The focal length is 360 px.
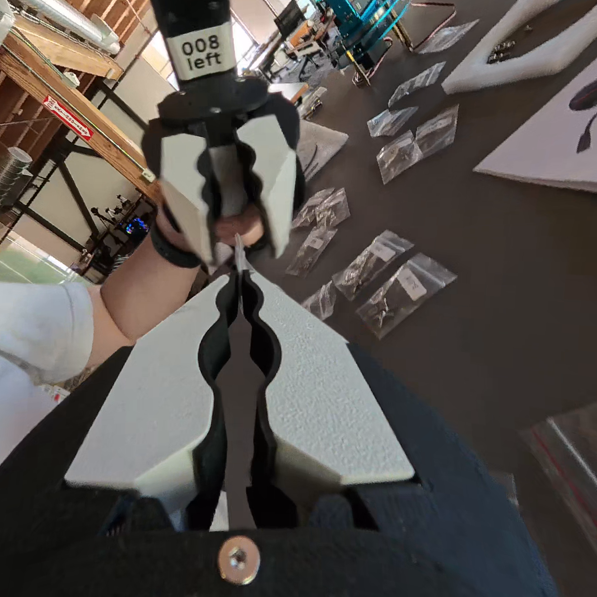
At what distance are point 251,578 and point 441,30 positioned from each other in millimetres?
638

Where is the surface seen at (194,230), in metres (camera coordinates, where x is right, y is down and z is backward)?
(-0.051, -0.032, -0.163)

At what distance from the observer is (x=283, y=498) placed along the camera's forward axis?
21.8 cm

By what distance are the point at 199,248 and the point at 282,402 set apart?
10.3 cm

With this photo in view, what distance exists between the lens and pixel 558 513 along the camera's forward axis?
148 millimetres

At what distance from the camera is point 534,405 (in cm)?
17.6

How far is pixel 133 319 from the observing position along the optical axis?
16.22 inches

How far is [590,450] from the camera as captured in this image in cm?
15.5

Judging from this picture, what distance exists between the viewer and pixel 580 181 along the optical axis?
23.0 centimetres

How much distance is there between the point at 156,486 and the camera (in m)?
0.061

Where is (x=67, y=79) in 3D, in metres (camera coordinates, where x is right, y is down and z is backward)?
(-2.125, -1.984, -3.030)

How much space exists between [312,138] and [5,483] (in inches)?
25.12

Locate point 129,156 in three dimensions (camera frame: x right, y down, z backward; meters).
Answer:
(-1.708, -1.401, -3.373)

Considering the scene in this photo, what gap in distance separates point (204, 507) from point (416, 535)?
0.208 metres

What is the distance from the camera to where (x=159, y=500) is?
0.061 metres

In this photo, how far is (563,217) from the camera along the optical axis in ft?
0.746
